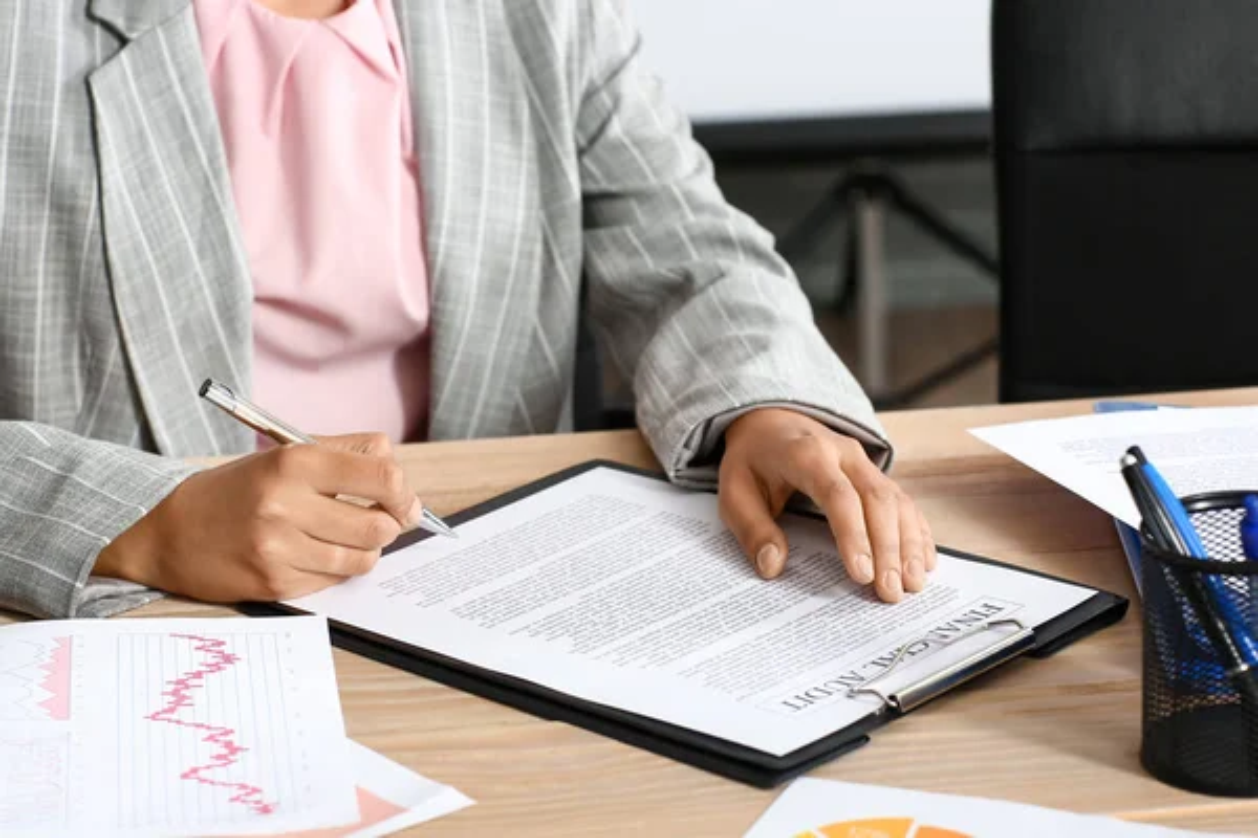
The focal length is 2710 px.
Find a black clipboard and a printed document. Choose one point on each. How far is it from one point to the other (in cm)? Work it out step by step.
Black clipboard: pixel (646, 725), depth ≈ 115.9 cm
Printed document: pixel (682, 612), depth ≈ 126.4 cm
Gap across the image ≈ 4.4 cm
Depth gap = 126.4 − 115.9 = 10.5 cm
Straight-line distance = √(gap across the image² + depth gap²) = √(4.4² + 10.5²) = 11.4 cm
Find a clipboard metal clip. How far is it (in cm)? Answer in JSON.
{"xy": [952, 669], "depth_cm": 118.4}
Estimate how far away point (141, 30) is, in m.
1.62
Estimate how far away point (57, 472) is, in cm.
138.3
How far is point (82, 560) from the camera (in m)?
1.32
